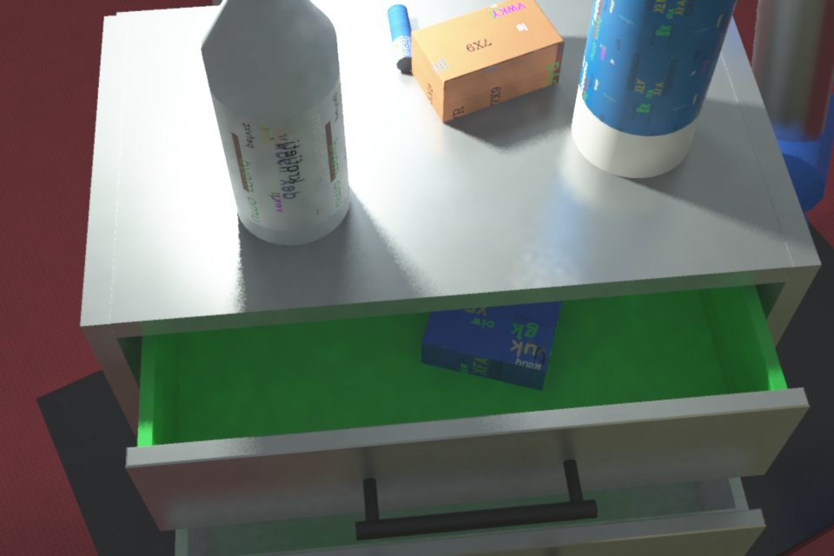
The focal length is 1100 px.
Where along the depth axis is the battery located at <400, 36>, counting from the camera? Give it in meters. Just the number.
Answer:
0.733
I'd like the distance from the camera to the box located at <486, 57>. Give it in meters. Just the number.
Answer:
0.689
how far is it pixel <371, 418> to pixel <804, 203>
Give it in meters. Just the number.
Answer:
0.596
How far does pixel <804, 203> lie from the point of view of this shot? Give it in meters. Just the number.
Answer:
1.113
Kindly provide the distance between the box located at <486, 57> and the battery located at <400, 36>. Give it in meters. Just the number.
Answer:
0.073
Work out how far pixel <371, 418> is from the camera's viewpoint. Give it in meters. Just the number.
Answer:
0.725
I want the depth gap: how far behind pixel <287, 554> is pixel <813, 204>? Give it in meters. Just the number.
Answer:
0.413
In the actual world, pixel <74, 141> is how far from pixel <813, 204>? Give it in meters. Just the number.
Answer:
1.670
